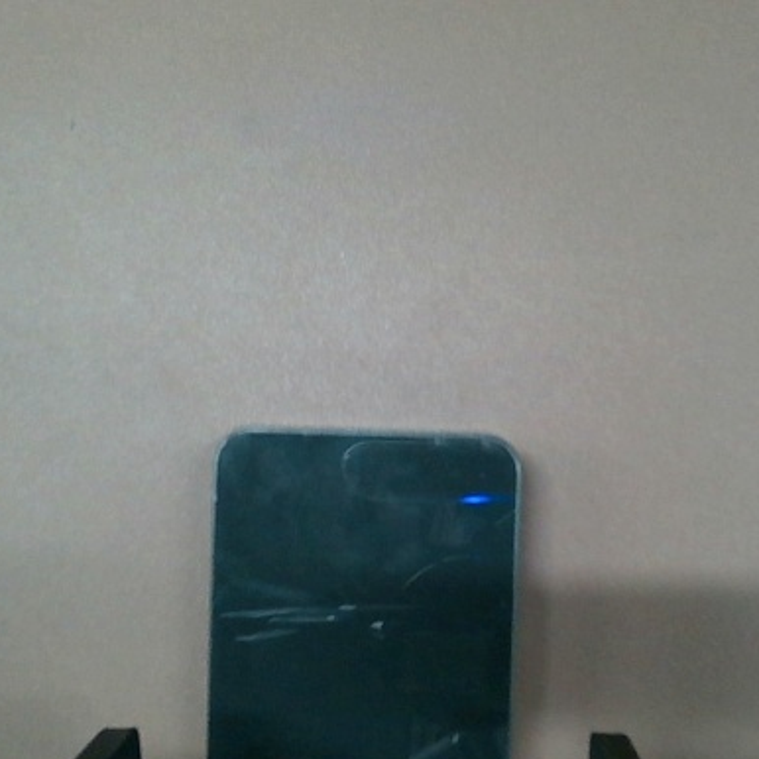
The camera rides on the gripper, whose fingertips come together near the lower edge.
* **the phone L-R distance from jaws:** 3 millimetres left.
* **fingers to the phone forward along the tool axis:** 20 millimetres.
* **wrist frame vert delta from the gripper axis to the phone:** 26 millimetres up.
